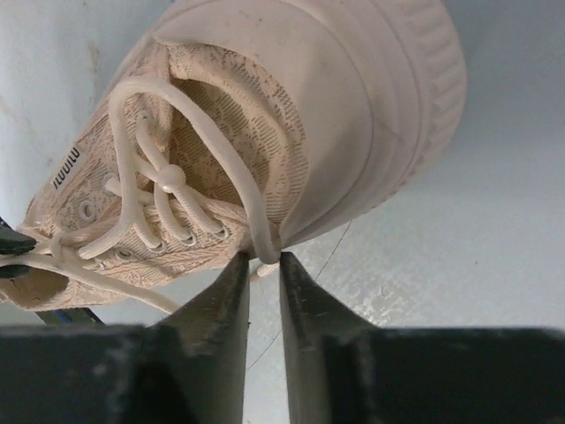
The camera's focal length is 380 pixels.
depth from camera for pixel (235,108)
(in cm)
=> 11.6 centimeters.
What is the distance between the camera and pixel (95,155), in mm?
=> 148 millimeters.
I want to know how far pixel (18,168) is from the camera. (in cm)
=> 32.2 centimeters.
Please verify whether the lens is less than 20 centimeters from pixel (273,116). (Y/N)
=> Y.
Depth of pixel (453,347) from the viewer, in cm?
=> 3.4 centimeters.
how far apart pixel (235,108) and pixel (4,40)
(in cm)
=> 23.3 centimeters.
